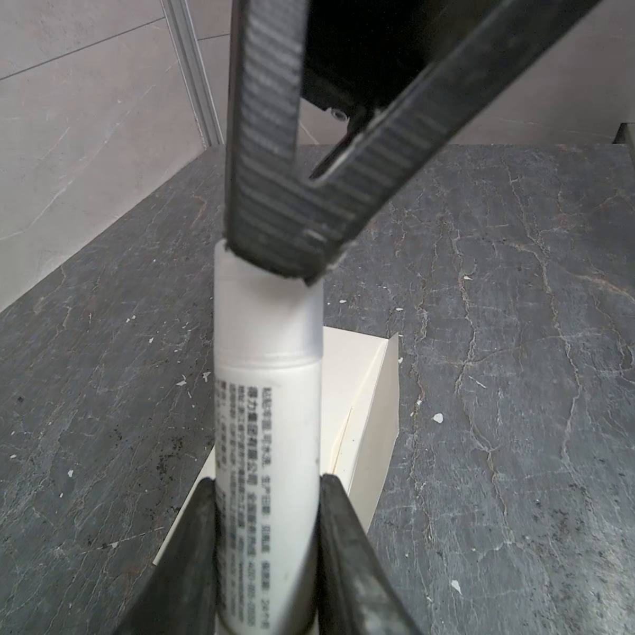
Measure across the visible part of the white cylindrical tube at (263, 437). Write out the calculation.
Physical size ≈ 2.2 cm
Edge pixels: (216, 437), (319, 437)
Apparent size = 319 - 216 = 103 px
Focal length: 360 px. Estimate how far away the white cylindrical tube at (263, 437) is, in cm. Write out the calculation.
Depth = focal length × physical size / apparent size = 360 × 2.2 / 103 = 7.7 cm
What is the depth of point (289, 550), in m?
0.073
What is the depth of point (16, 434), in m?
0.340
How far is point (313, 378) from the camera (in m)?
0.077
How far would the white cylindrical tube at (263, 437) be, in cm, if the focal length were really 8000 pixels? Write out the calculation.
Depth = focal length × physical size / apparent size = 8000 × 2.2 / 103 = 170.9 cm
